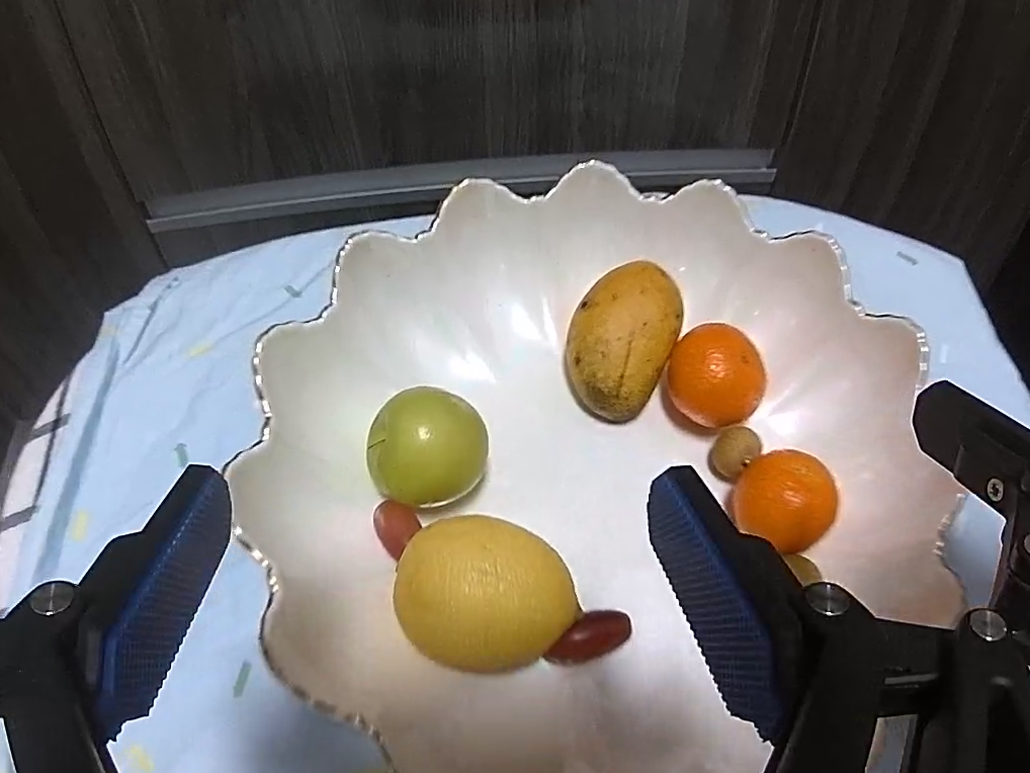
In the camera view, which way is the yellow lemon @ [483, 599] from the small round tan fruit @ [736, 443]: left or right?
Left
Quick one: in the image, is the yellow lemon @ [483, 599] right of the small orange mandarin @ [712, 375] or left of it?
Left
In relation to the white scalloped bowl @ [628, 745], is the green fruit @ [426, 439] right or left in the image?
Left
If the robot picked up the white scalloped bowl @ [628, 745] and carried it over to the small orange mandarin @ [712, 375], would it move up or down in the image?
Up
